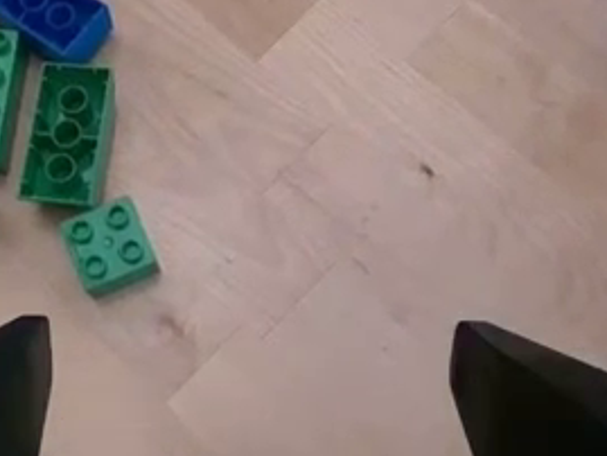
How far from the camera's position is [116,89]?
13.07 inches

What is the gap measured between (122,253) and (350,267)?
98mm

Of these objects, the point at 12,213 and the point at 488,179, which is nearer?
the point at 12,213

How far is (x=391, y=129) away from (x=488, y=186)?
0.161ft

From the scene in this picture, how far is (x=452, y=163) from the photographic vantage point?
1.109 ft

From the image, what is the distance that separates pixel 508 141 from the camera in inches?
13.53

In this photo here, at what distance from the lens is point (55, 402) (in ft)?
0.957

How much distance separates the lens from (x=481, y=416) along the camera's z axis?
0.103m

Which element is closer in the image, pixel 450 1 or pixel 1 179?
pixel 1 179

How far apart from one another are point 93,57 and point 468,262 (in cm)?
19.5

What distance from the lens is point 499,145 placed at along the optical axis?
0.343 metres

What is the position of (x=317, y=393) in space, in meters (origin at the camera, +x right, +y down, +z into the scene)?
(0.004, 0.068, 0.304)

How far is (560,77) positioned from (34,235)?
0.823 ft

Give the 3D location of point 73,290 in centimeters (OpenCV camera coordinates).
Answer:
(-10.0, 2.7, 30.5)

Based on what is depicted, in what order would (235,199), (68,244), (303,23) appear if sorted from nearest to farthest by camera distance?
1. (68,244)
2. (235,199)
3. (303,23)

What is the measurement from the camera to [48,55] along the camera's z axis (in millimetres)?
319

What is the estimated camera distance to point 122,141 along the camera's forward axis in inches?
12.82

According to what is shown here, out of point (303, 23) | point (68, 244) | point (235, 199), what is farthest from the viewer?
point (303, 23)

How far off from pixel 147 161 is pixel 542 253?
0.580 ft

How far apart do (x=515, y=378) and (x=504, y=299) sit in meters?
0.236

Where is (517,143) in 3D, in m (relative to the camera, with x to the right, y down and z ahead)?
(0.094, -0.038, 0.344)

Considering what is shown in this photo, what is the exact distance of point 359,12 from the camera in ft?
1.165

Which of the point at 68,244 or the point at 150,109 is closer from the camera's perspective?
the point at 68,244
